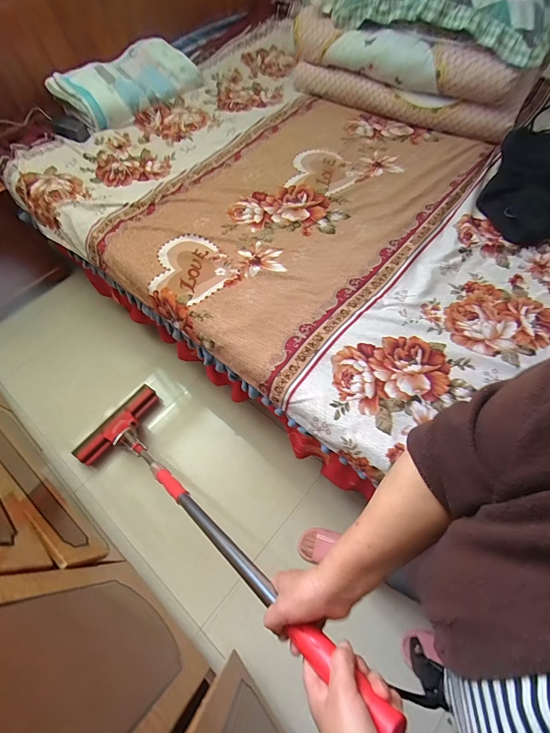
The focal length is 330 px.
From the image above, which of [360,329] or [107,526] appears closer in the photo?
[360,329]

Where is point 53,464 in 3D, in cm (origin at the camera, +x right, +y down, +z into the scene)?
(-73.9, 32.8, 111.8)

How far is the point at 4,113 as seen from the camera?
3.896 feet

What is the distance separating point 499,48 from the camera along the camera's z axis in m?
1.048

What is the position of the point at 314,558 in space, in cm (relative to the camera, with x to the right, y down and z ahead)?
(11.8, 57.6, 100.4)

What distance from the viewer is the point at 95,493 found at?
1.115 m

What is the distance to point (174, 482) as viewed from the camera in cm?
73.7

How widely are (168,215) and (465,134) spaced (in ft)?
3.548

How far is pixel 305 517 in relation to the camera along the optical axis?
1118 millimetres

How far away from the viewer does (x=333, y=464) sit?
2.905 feet

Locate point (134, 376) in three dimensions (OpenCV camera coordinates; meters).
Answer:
(-0.558, 0.041, 1.333)

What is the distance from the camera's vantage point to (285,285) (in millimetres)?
890

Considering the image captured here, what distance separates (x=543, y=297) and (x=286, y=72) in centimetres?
139.7

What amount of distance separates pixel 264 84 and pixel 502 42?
82.8 centimetres

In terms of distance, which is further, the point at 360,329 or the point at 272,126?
the point at 272,126

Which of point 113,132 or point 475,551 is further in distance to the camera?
point 113,132

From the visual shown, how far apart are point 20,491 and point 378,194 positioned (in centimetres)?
127.6

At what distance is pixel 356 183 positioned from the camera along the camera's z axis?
43.39 inches

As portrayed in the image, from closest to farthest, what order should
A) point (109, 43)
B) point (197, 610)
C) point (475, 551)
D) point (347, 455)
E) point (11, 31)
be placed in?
point (475, 551), point (347, 455), point (197, 610), point (11, 31), point (109, 43)

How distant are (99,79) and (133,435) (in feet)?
4.208

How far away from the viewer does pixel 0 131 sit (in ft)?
3.952

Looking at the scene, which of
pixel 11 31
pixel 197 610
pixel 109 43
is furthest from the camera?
pixel 109 43

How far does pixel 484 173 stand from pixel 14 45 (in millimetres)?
1608
